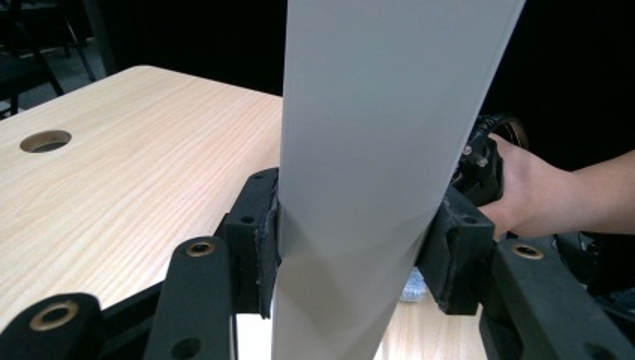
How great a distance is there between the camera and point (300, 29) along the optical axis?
63 millimetres

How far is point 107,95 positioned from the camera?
18.94 inches

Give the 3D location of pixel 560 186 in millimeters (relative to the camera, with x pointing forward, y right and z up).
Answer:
(235, 177, -5)

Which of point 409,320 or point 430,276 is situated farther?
point 409,320

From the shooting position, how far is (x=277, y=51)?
1.113 metres

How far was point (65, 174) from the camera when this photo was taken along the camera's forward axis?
0.339m

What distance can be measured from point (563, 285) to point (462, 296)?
2.4 cm

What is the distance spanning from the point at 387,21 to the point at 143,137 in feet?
1.359

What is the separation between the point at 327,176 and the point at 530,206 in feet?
0.662

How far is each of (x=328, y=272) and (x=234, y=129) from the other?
373 millimetres

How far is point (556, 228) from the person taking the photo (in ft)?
0.794

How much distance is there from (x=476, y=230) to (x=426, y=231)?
16 mm

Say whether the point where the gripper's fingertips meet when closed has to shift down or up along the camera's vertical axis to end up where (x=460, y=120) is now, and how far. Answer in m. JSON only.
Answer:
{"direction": "up", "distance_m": 0.020}

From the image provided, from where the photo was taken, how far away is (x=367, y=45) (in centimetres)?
6.3

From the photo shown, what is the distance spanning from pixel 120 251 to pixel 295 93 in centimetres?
27.1

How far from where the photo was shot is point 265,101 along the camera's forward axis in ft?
1.677

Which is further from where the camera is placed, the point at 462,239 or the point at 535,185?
the point at 535,185

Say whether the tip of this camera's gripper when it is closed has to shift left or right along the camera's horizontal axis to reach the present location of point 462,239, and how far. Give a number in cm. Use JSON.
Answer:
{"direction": "right", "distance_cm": 2.4}

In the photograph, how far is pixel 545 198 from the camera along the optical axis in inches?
8.92

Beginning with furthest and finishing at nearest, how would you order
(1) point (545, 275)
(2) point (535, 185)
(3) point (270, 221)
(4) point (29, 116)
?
(4) point (29, 116) → (2) point (535, 185) → (3) point (270, 221) → (1) point (545, 275)

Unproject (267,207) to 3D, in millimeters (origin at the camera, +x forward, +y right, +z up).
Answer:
(83, -13, -7)

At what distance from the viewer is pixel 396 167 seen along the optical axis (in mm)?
76

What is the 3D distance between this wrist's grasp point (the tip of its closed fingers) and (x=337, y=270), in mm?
27

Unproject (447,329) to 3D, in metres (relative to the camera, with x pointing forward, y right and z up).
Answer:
(0.248, 0.100, -0.114)

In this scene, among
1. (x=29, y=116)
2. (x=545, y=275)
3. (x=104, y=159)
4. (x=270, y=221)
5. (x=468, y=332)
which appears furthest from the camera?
(x=29, y=116)

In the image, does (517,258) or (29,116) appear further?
(29,116)

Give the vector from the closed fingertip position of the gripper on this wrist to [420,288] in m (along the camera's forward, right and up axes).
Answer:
(0.150, 0.074, -0.081)
